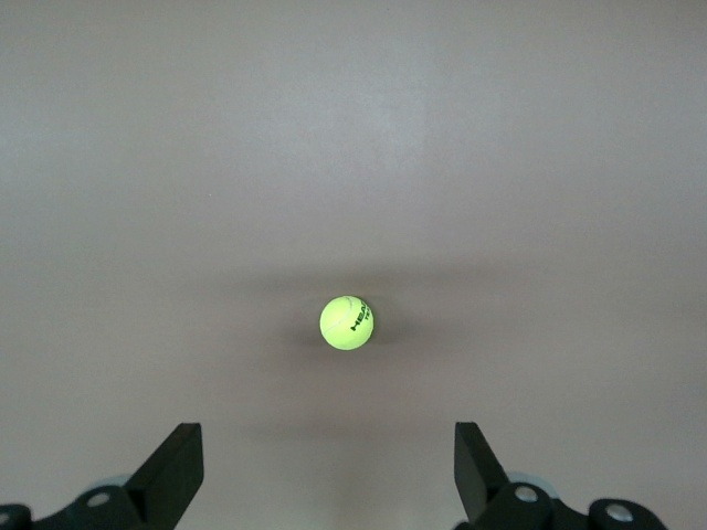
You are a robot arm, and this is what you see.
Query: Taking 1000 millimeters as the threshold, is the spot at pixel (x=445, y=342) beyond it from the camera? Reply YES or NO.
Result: NO
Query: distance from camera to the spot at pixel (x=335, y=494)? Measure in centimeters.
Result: around 61.8 centimeters
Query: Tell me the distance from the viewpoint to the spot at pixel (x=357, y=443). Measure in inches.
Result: around 23.7 inches
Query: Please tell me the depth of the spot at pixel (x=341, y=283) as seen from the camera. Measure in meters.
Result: around 0.557 meters
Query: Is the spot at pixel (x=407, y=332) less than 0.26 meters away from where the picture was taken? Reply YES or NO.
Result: NO
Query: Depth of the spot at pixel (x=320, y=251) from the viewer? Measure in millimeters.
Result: around 550 millimeters
